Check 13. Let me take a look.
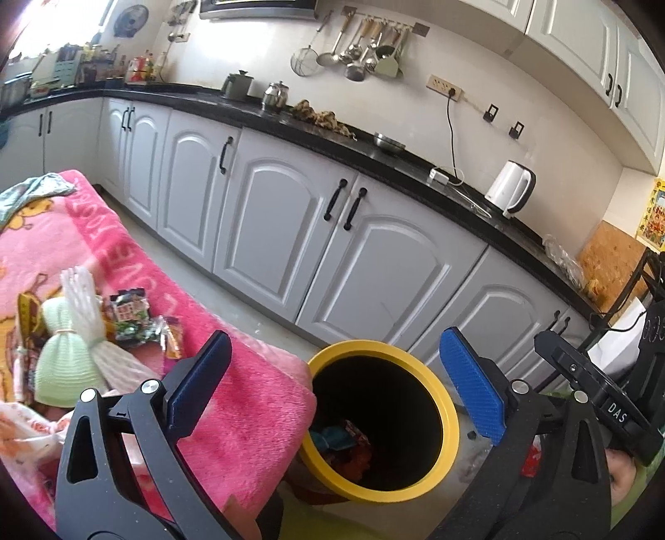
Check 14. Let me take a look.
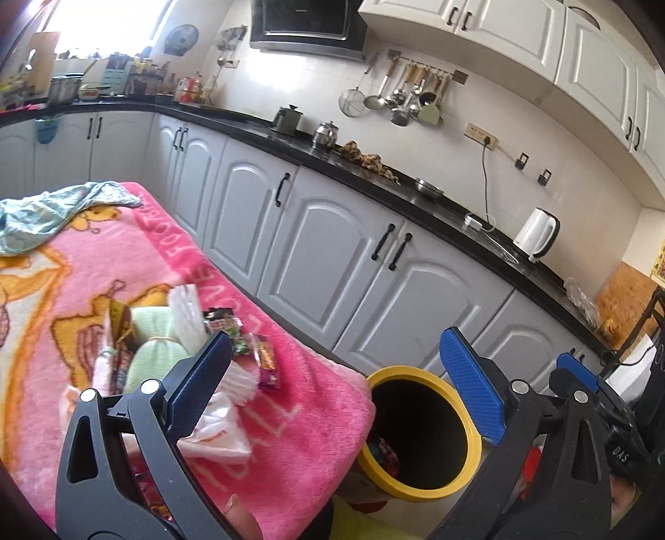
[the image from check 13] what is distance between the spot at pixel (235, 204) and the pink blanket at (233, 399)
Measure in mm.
710 millimetres
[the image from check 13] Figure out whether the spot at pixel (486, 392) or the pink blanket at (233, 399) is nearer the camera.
the spot at pixel (486, 392)
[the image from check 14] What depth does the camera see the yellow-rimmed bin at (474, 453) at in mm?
309 millimetres
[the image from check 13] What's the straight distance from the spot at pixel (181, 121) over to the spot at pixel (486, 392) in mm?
1073 millimetres
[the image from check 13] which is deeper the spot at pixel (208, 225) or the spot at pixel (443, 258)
the spot at pixel (208, 225)
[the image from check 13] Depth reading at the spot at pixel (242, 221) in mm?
812 millimetres
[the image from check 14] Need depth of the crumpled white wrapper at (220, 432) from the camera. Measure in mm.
166 millimetres
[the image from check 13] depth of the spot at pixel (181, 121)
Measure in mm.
724 millimetres
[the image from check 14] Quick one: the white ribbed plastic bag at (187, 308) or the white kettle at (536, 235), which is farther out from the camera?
the white kettle
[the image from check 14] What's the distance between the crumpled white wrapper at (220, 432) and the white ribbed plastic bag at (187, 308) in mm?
125 millimetres
